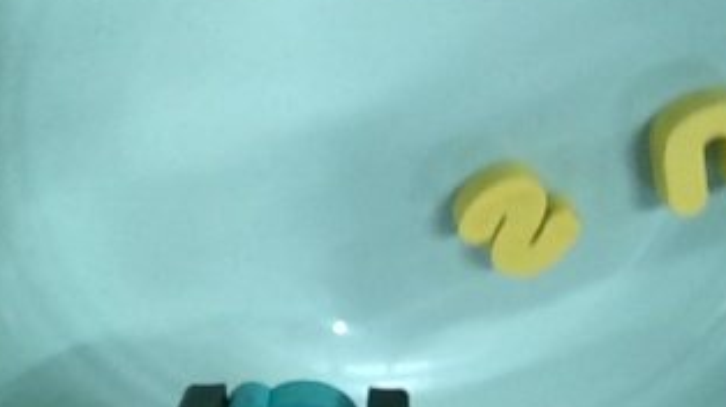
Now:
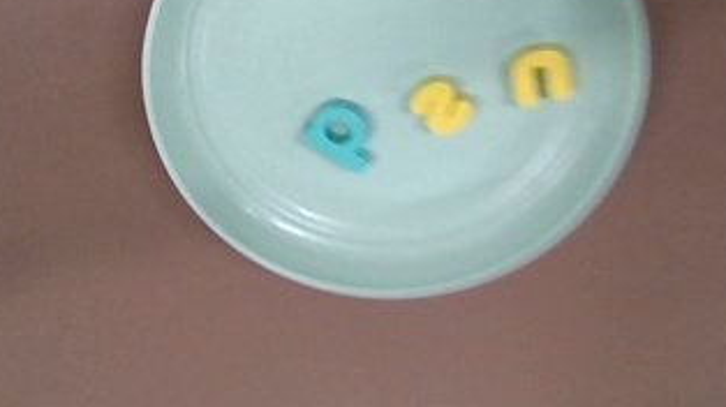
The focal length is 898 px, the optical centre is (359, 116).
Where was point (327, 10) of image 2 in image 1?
[282, 41]
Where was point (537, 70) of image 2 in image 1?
[710, 143]
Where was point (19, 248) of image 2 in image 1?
out of view
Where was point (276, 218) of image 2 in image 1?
out of view
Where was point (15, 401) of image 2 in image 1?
out of view
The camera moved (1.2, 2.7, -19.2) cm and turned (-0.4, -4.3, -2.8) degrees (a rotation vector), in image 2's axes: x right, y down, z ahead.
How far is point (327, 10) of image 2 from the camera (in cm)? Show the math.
Same point in image 1: (282, 41)
Lens distortion: small
With the camera's turn undone = (282, 41) rotated by (0.4, 4.3, 2.8) degrees = (353, 33)
Parallax in x = 353 - 327 = 26 px
Pixels from centre = 353 - 359 = -6 px
Depth = (focal length * move right - pixels from centre * move ahead) / parallax = (898 * 1.2 - (-6) * (-19.2)) / 26 = (1077.6 - 115.2) / 26 = 962.4 / 26 = 37.0 cm
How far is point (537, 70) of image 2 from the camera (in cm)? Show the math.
Same point in image 1: (710, 143)
Lens distortion: small
With the camera's turn undone = (710, 143) rotated by (0.4, 4.3, 2.8) degrees = (788, 157)
Parallax in x = 788 - 537 = 251 px
Pixels from centre = 788 - 359 = 429 px
Depth = (focal length * move right - pixels from centre * move ahead) / parallax = (898 * 1.2 - 429 * (-19.2)) / 251 = (1077.6 - (-8236.8)) / 251 = 9314.4 / 251 = 37.1 cm
